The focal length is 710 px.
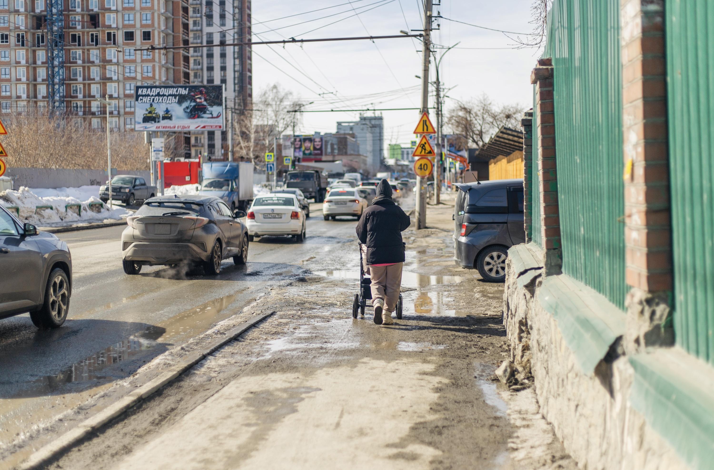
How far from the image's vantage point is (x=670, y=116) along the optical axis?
2.87 meters

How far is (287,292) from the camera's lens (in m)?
11.1

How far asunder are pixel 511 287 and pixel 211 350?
3.18 metres

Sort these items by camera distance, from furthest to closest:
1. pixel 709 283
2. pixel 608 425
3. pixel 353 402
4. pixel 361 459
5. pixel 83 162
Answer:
1. pixel 83 162
2. pixel 353 402
3. pixel 361 459
4. pixel 608 425
5. pixel 709 283

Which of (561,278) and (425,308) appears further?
(425,308)

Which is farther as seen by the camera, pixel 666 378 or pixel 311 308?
pixel 311 308

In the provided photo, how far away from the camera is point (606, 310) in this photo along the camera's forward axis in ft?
12.7

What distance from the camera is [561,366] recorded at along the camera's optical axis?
436 centimetres

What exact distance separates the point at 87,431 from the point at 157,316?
4.81 meters

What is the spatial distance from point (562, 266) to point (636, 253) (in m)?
2.65

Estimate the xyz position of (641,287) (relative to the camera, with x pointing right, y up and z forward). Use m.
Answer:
(1.22, -0.23, 3.03)

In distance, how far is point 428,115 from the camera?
21.3 metres

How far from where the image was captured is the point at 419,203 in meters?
23.6

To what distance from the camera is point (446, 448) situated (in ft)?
14.2

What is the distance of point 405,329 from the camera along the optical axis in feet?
26.9

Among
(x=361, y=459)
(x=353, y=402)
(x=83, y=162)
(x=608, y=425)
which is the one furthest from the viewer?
(x=83, y=162)

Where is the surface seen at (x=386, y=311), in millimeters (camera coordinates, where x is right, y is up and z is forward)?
(351, -897, 8297)

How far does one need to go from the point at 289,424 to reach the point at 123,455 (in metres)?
1.07

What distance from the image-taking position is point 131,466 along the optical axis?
160 inches

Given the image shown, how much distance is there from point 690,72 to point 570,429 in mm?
2240

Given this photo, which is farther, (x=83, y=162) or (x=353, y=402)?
(x=83, y=162)

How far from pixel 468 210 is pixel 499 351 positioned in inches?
208

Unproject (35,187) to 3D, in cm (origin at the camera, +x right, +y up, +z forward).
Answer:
(-1993, 296, 4381)
